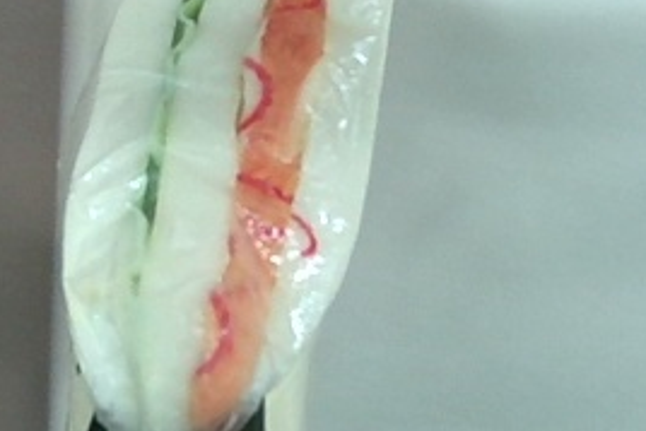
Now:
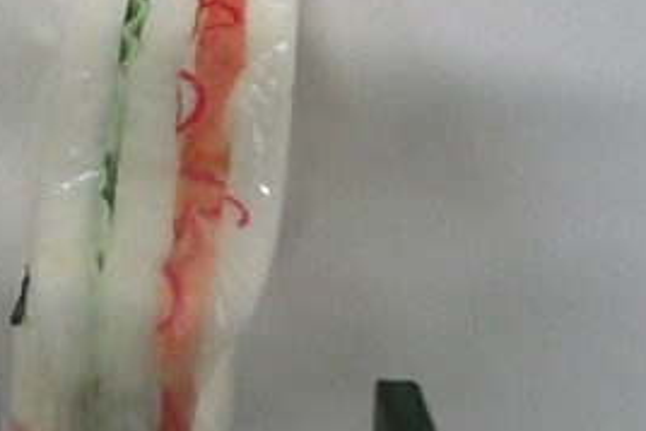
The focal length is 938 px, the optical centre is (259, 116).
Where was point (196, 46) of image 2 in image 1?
moved
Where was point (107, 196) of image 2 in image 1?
moved
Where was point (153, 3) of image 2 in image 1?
moved
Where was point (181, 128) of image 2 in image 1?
moved
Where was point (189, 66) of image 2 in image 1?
moved
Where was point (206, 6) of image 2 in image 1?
moved
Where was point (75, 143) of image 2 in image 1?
moved
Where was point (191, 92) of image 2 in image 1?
moved
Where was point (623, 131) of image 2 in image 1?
out of view
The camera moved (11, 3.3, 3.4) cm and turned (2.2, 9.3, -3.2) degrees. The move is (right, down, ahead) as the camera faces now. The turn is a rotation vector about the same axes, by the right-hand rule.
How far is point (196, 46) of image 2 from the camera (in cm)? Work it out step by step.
Match in image 1: it moved, so can't triangulate
Depth by eye ≈ 18.9 cm
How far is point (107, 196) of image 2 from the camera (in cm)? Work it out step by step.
Match in image 1: it moved, so can't triangulate
Depth by eye ≈ 18.3 cm
